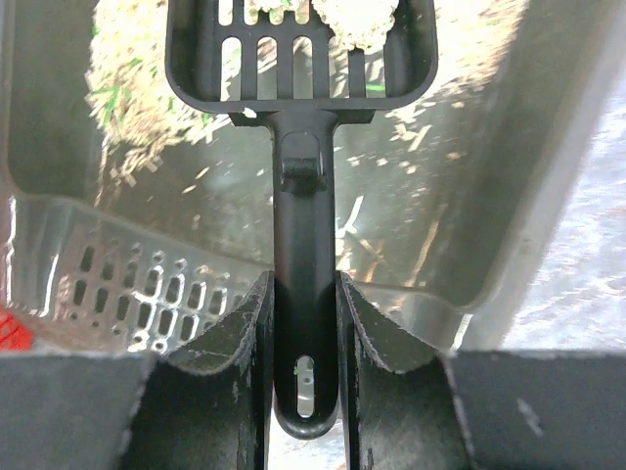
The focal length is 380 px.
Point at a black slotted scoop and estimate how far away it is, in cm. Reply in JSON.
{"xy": [300, 124], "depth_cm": 13.1}
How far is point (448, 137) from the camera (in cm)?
23.0
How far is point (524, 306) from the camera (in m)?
0.255
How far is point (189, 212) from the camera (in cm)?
23.5
